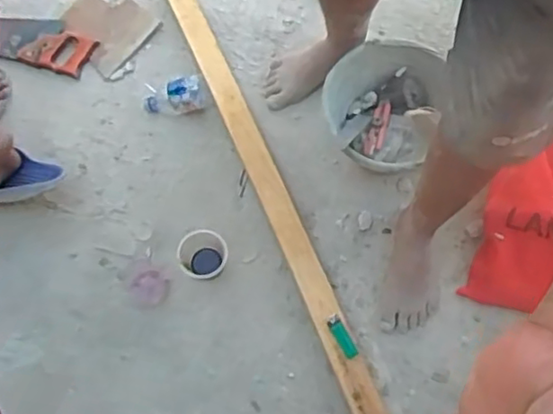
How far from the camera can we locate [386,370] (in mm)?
1144

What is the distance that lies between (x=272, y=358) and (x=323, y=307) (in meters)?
0.138

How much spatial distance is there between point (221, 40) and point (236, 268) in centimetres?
48.1

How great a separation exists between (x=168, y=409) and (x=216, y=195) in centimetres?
41.0

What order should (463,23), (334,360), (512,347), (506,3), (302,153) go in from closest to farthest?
(512,347)
(506,3)
(463,23)
(334,360)
(302,153)

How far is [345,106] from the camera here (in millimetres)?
1250

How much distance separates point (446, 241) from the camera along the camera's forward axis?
3.906 feet

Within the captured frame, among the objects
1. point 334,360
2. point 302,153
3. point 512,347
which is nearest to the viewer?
point 512,347

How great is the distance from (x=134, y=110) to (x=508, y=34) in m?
0.872

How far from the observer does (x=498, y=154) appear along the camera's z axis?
0.768m

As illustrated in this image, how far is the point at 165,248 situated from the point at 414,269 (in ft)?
1.572

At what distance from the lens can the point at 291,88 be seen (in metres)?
1.286

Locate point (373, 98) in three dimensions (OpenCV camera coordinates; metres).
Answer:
(0.194, -0.214, 1.237)

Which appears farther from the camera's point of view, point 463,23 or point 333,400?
point 333,400

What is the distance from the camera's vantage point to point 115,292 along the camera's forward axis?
119.5 centimetres

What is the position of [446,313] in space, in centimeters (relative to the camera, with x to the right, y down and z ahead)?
(32.3, 20.3, 117.4)

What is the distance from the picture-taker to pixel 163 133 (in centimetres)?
131.4

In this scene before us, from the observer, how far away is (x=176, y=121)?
1315 millimetres

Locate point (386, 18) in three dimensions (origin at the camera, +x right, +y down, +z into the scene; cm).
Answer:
(24.3, -41.2, 136.8)

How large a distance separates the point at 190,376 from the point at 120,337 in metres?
0.148

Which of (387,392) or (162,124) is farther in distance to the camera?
(162,124)

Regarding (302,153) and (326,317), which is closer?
(326,317)

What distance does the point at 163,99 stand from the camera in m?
1.291
